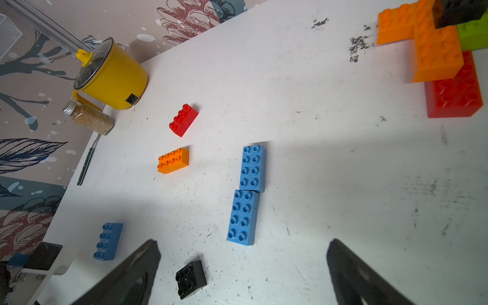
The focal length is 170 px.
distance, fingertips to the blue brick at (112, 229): 14.9 inches
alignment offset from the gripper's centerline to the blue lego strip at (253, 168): right by 0.5 inches / down by 1.7 inches
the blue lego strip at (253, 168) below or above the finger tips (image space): above
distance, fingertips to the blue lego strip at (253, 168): 6.0 inches
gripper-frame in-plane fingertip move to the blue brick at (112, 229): left by 10.5 inches / down by 7.9 inches
